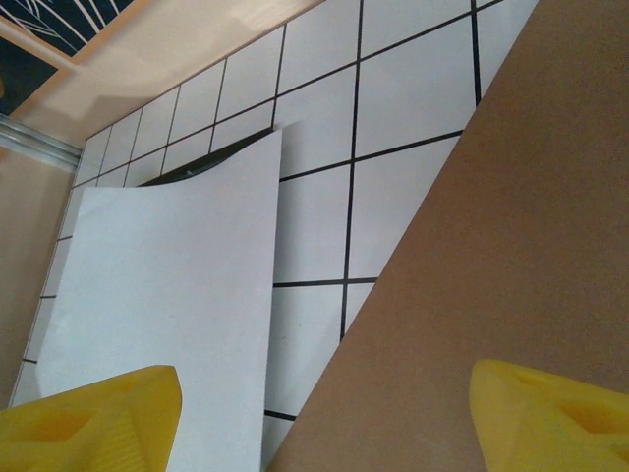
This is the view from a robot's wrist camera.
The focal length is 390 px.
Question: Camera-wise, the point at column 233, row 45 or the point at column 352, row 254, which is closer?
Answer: the point at column 352, row 254

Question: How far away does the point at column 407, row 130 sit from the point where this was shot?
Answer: about 11.5 inches

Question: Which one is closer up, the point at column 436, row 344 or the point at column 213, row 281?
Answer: the point at column 436, row 344

